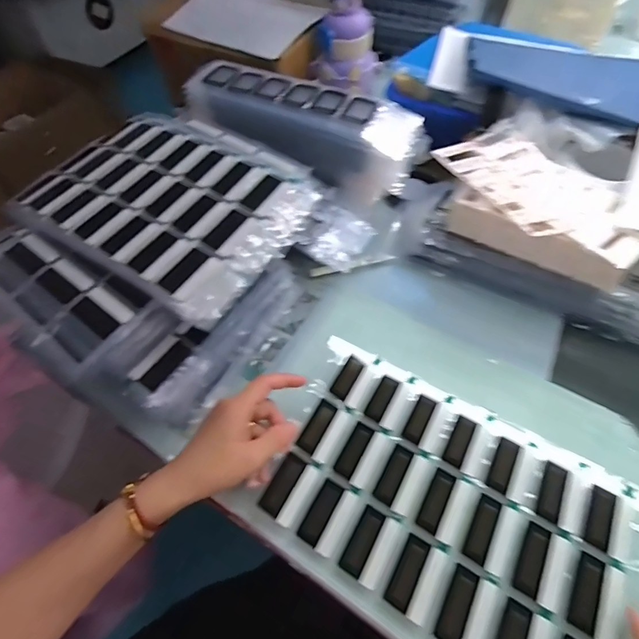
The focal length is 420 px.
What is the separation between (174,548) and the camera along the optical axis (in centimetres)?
70.6

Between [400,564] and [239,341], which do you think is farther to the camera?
[239,341]

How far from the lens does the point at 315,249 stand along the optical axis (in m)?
0.494

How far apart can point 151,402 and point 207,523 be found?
0.402m

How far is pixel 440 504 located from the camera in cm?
38.8

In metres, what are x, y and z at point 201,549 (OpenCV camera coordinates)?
(-0.195, 0.371, 0.715)

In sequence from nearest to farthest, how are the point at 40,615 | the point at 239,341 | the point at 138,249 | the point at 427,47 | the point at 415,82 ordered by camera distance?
1. the point at 40,615
2. the point at 138,249
3. the point at 239,341
4. the point at 415,82
5. the point at 427,47

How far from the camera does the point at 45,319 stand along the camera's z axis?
385mm

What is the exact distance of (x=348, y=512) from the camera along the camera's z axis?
38.6 cm

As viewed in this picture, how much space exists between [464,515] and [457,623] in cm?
7.6

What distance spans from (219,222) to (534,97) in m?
0.418

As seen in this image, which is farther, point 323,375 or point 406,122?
point 406,122

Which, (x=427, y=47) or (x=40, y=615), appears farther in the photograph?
(x=427, y=47)

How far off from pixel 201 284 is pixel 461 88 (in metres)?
0.463

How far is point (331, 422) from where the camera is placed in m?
0.423

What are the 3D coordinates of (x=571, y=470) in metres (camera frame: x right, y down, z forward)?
(0.228, 0.135, 0.402)

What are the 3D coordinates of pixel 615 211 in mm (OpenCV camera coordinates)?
(306, -113, 435)

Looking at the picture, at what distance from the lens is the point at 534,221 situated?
1.380 feet

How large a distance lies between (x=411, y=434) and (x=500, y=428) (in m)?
0.088

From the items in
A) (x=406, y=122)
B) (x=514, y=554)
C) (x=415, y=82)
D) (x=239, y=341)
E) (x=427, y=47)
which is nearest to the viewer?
(x=514, y=554)

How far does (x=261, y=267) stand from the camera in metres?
0.424

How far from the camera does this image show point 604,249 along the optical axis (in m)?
0.409

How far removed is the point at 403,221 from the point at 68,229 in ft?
1.322
